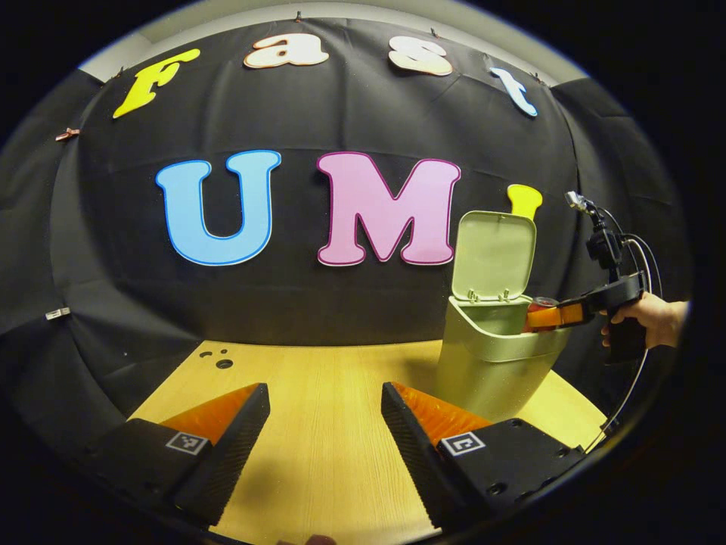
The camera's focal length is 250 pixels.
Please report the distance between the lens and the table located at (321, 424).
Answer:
15.8 in
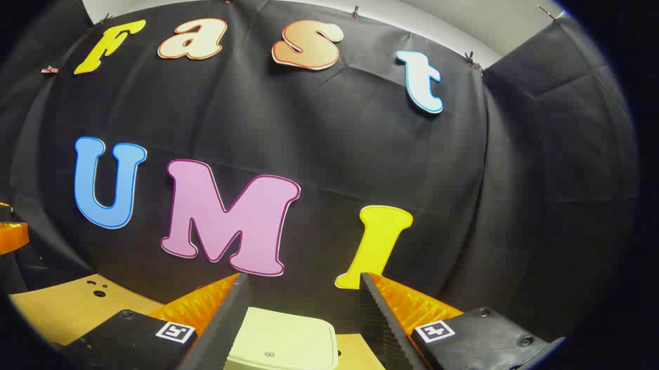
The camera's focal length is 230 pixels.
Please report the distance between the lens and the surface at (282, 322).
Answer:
14.0 in
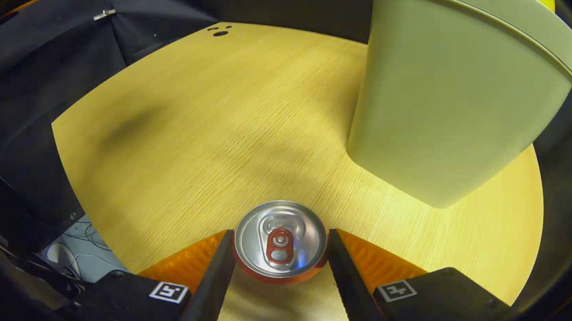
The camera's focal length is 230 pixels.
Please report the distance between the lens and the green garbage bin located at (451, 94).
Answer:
5.1 in
